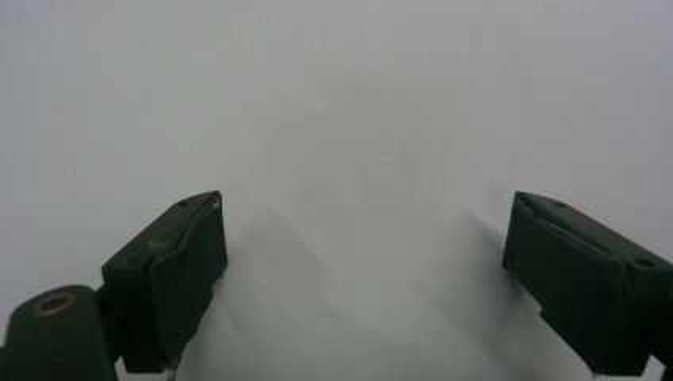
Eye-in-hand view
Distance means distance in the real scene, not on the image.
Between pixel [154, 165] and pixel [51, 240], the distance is 3.7 cm.
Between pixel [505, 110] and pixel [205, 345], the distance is 13.1 cm.
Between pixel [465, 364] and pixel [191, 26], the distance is 16.6 cm.
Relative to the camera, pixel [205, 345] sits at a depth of 9.3 cm.
